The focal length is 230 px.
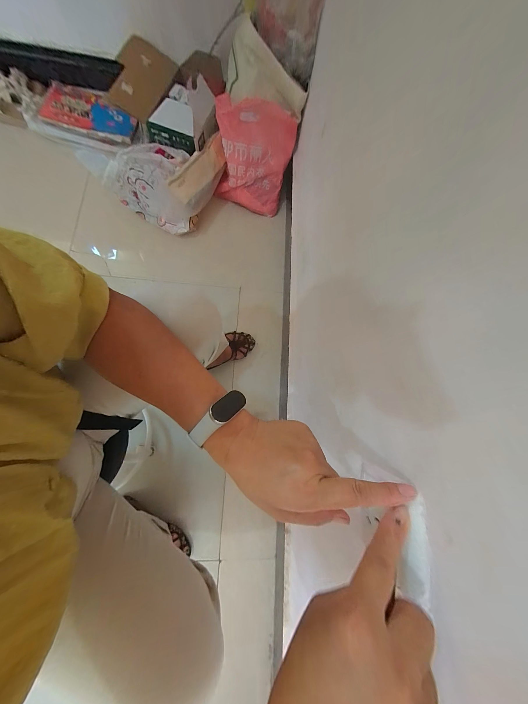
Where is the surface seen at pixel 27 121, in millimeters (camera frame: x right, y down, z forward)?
(-746, -726, 719)

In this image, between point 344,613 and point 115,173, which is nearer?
point 344,613

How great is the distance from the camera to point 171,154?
696 mm

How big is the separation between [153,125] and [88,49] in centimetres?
27.3

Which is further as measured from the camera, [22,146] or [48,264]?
[22,146]

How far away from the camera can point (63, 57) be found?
667 millimetres

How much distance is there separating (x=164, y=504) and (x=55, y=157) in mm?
1175

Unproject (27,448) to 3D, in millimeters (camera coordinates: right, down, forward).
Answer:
(-200, 81, 193)

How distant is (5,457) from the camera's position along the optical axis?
179 mm

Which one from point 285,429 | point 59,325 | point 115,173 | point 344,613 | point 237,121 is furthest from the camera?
point 237,121

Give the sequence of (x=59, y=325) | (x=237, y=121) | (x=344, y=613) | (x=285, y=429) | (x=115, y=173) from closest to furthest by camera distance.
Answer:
(x=344, y=613), (x=59, y=325), (x=285, y=429), (x=115, y=173), (x=237, y=121)

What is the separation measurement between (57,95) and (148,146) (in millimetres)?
424

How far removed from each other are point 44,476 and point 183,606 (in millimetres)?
261

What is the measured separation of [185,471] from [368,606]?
2.154 ft

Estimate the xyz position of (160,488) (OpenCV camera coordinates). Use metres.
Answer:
(-0.301, 0.397, 0.665)

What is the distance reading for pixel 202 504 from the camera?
66.5cm

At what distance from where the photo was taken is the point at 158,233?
0.799 meters

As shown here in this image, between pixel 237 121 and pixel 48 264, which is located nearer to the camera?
pixel 48 264

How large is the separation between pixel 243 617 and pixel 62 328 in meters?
0.875

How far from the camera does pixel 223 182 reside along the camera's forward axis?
764 mm

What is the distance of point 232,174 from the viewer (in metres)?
0.760

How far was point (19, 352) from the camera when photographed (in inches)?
6.71

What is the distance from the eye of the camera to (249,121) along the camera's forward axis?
70.1 cm
